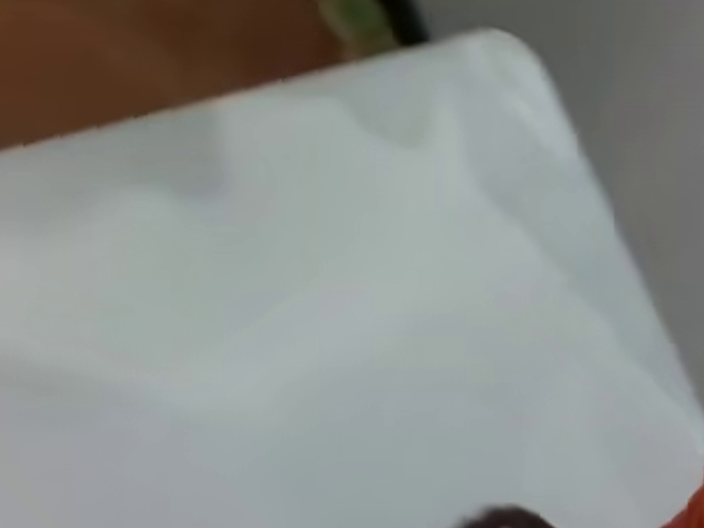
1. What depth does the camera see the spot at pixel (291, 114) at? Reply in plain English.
That's 55.5 centimetres.
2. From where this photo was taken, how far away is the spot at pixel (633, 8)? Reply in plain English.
Roughly 135.5 centimetres.
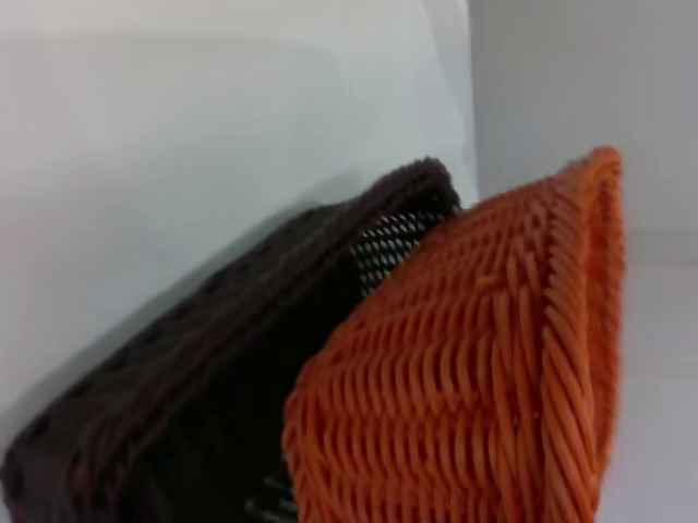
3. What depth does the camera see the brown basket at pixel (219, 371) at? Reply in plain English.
That's 24.7 centimetres.
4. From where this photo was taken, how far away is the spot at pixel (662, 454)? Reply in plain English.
Roughly 70.5 centimetres.
